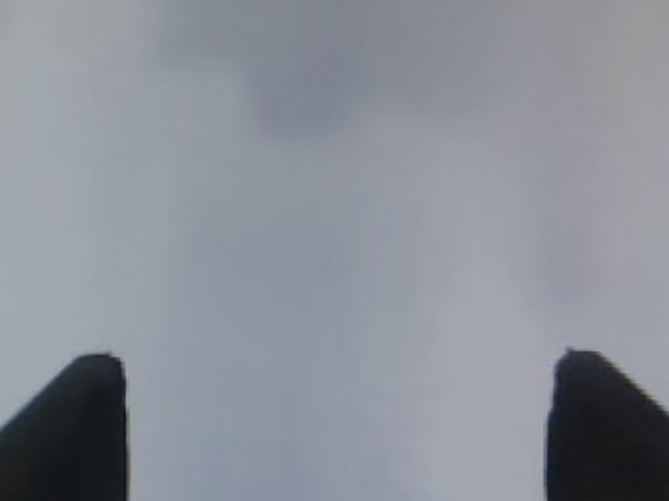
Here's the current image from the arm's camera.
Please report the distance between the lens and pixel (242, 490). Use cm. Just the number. 26.9
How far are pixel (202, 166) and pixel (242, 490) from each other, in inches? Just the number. 3.4
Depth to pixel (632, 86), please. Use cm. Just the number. 28.4
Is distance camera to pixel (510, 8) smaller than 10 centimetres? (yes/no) no
